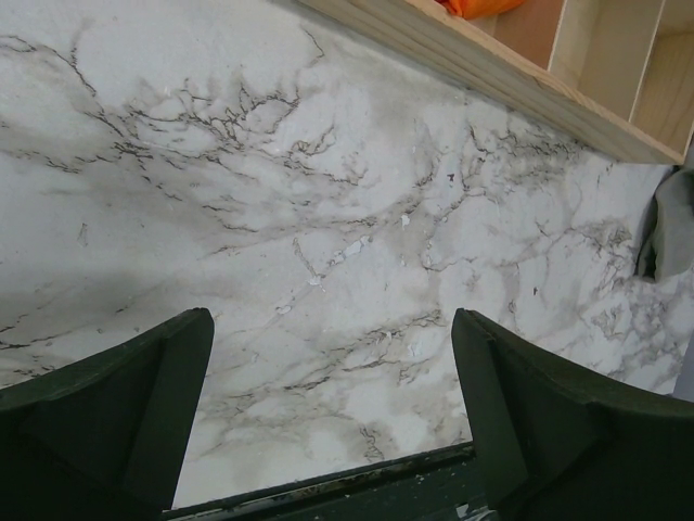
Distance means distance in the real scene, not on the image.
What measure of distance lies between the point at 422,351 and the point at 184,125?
21.3 centimetres

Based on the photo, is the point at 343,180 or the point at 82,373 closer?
the point at 82,373

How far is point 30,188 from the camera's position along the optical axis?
16.1 cm

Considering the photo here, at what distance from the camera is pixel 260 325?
0.23 m

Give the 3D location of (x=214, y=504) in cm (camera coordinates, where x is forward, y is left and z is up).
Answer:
(24.0, 7.8, -13.6)

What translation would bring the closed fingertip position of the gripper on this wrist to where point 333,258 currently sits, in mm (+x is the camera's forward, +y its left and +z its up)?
(97, 3, 23)

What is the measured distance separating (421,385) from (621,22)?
1.003 ft

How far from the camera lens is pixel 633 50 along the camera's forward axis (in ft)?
0.99

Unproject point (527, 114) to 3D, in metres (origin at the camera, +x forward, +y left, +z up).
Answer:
(0.306, -0.128, 0.110)

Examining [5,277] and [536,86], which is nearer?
[5,277]

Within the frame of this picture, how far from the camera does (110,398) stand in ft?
0.28

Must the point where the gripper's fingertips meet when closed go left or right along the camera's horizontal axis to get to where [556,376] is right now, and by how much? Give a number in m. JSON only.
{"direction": "right", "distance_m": 0.049}

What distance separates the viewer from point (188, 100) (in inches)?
7.27

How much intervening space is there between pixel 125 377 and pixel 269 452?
7.22 inches

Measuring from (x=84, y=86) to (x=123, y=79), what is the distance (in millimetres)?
14

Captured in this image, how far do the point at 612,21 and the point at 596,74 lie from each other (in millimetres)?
38

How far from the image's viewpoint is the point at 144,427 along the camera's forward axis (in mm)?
100

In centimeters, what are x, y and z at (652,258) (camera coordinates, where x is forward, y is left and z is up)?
(46.9, -33.6, 0.8)

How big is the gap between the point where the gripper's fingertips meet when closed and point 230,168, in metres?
0.10

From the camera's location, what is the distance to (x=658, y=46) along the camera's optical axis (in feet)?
1.25

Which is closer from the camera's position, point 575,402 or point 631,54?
point 575,402

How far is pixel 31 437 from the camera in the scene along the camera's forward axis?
65 millimetres

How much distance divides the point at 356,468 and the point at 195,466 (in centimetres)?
11.8

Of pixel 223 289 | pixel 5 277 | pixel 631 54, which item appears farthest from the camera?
pixel 631 54

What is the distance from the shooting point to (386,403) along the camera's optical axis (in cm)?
29.9

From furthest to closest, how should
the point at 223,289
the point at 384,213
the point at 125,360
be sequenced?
the point at 384,213 → the point at 223,289 → the point at 125,360

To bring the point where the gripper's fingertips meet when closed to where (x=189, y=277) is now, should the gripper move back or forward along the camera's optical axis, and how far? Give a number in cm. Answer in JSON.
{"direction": "forward", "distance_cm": 5.4}
